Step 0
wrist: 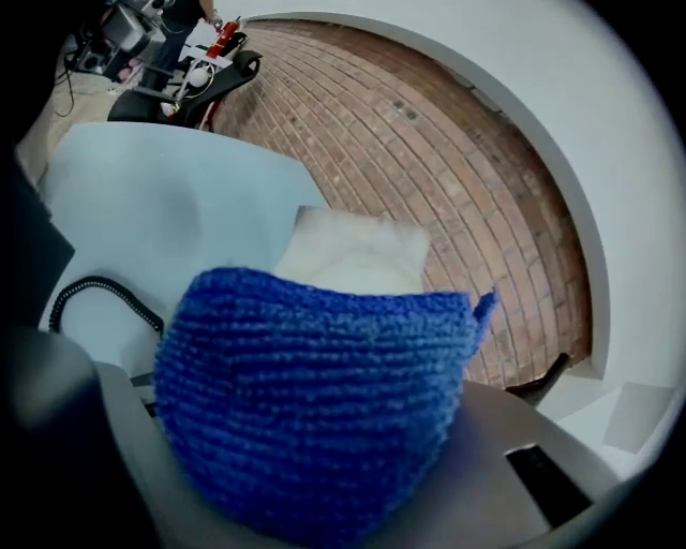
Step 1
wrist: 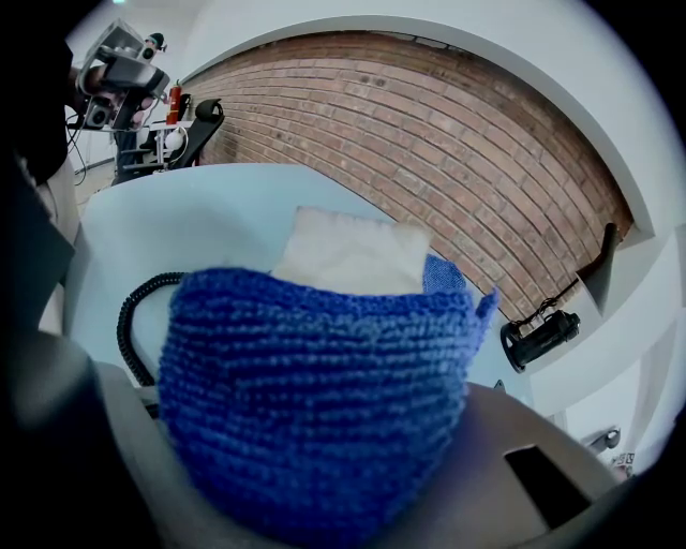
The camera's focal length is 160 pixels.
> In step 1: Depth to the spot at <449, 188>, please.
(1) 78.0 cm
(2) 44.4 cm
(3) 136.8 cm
(2)
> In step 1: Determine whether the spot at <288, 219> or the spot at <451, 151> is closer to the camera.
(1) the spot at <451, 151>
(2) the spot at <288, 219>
(2)
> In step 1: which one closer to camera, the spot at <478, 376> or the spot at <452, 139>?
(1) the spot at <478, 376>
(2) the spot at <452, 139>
(1)
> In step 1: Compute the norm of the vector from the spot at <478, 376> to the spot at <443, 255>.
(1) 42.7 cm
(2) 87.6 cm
(1)
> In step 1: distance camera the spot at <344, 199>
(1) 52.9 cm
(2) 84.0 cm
(1)
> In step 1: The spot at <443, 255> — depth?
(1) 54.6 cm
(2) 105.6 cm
(1)
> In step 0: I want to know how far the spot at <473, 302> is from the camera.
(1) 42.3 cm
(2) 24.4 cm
(1)
